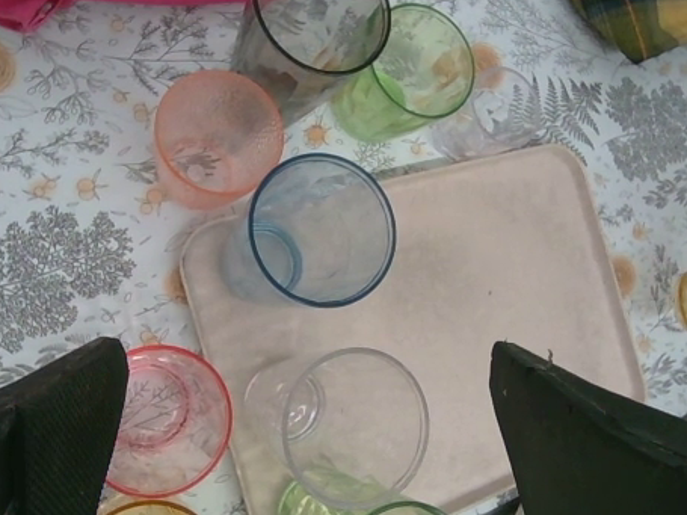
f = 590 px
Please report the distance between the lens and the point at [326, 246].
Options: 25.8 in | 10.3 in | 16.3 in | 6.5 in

16.3 in

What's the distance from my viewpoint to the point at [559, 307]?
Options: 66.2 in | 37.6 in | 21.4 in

21.4 in

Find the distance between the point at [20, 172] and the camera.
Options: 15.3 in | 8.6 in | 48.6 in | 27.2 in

15.3 in

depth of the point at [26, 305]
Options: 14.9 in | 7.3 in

14.9 in

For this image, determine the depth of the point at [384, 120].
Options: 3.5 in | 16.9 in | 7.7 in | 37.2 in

16.9 in

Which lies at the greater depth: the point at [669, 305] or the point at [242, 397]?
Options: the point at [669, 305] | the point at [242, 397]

the point at [669, 305]

